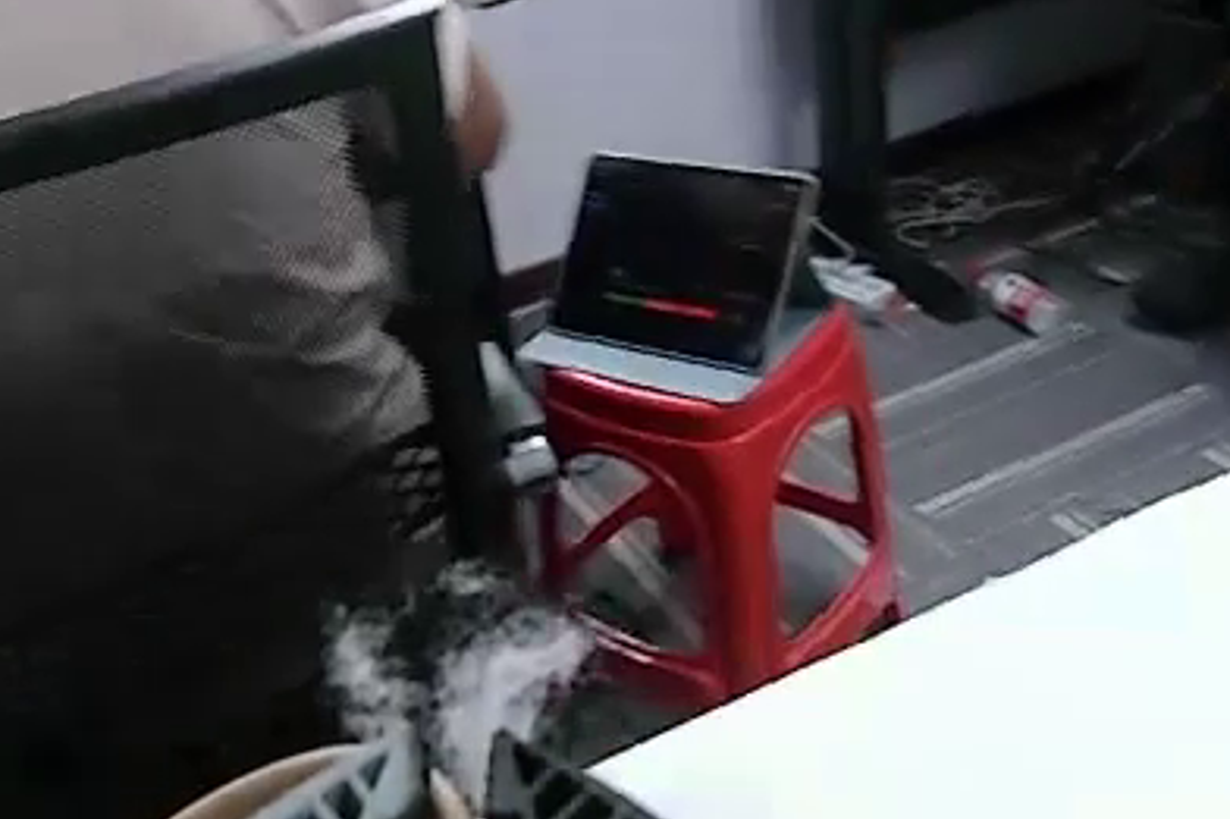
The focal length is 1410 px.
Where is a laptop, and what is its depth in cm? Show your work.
Pixel: (682, 277)
Opposite edges: (568, 253), (815, 298)
Apparent span = sqrt((815 - 568)**2 + (298 - 253)**2) = 251 px
Actual span ~ 25.1 cm
Distance from the camera = focal length * actual span / apparent span = 1410 * 25.1 / 251 = 141.0 cm
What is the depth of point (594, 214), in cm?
142.6
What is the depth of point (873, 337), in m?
2.197
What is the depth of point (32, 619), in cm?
81.4
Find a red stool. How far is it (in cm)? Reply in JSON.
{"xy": [726, 478], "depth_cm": 132.8}
